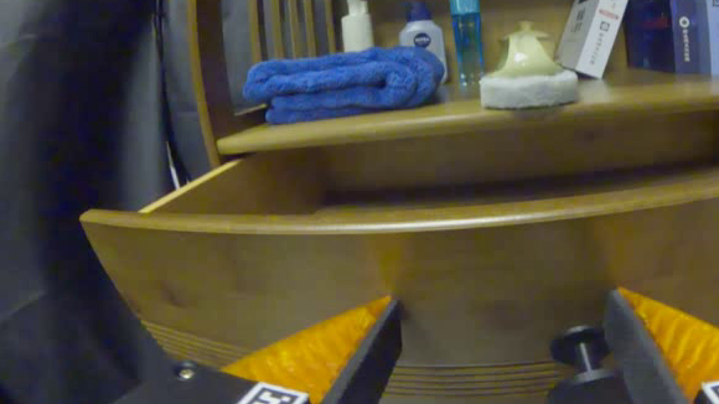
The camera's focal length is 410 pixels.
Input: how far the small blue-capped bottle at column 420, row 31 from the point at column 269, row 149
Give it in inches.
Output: 12.3 inches
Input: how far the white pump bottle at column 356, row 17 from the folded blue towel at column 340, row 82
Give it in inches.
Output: 10.1 inches
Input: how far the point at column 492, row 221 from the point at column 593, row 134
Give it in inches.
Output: 12.6 inches
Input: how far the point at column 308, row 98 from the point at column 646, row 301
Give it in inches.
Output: 12.4 inches
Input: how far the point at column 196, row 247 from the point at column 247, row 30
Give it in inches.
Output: 25.6 inches
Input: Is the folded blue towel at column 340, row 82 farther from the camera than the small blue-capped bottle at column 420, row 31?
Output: no
